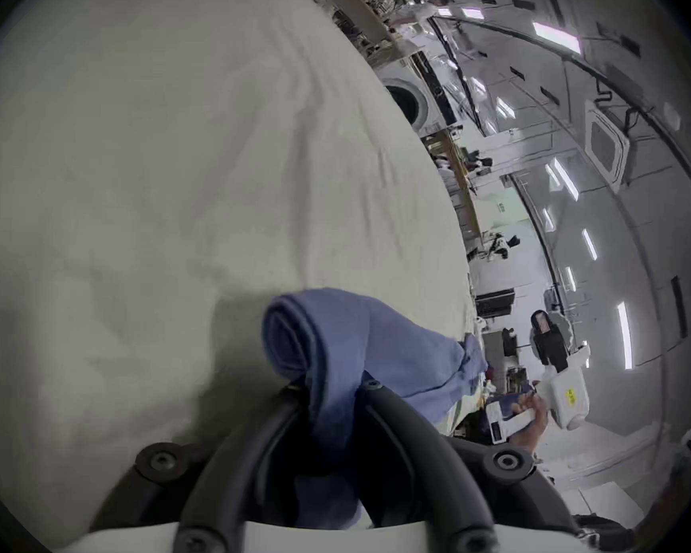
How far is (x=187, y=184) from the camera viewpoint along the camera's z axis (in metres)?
0.081

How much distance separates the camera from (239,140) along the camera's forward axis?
10.7 cm

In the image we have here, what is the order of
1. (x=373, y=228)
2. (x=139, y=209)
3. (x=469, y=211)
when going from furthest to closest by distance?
1. (x=469, y=211)
2. (x=373, y=228)
3. (x=139, y=209)

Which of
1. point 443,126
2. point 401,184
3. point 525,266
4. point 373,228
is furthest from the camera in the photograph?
point 525,266

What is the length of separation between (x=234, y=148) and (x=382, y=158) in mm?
275

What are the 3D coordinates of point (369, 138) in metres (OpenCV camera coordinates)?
(0.038, -0.205, 0.298)

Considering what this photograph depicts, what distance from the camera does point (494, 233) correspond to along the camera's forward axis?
386.1 centimetres

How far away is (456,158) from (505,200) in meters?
4.380

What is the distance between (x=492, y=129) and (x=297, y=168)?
896.3 cm

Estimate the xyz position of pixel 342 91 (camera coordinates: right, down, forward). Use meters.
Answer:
(0.000, -0.272, 0.261)

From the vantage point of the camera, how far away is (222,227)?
0.095 metres

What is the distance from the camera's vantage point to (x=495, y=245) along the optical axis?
3.565 m

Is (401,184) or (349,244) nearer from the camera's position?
(349,244)

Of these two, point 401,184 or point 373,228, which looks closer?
point 373,228

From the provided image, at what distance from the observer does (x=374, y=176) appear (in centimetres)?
27.4

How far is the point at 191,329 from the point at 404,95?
162.1 cm

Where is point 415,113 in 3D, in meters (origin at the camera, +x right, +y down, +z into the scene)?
(0.483, -1.075, 1.207)

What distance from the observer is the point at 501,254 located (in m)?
3.648

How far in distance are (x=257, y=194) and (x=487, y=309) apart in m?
5.898

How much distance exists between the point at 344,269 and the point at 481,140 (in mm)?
7696

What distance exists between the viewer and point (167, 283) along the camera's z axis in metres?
0.070

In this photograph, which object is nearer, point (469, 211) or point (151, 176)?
point (151, 176)

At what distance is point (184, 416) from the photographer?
0.210ft
